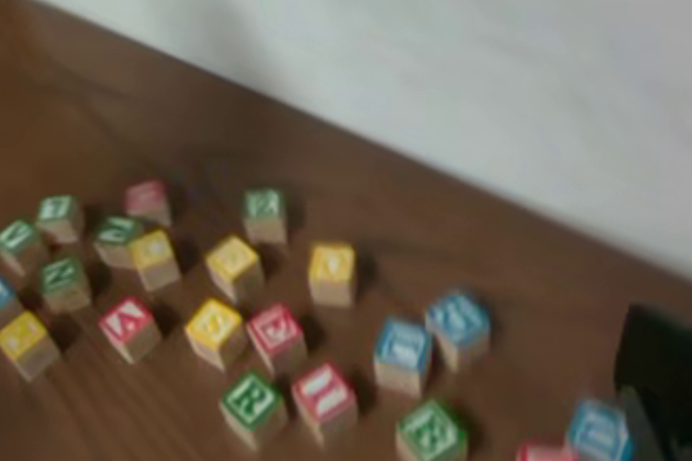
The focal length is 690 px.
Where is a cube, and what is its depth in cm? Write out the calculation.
Position in the image: (405, 339)
Endpoints: (394, 388), (412, 323)
Apparent span = √((412 − 394)² + (388 − 323)²) = 67 px
Actual span ≈ 4.3 cm
Distance from the camera = focal length × actual span ÷ apparent span = 690 × 4.3 ÷ 67 = 44.3 cm
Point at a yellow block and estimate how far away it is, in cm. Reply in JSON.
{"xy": [216, 322], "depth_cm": 47.7}
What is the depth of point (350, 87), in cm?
60.7
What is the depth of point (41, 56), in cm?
85.2
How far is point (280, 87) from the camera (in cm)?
68.3
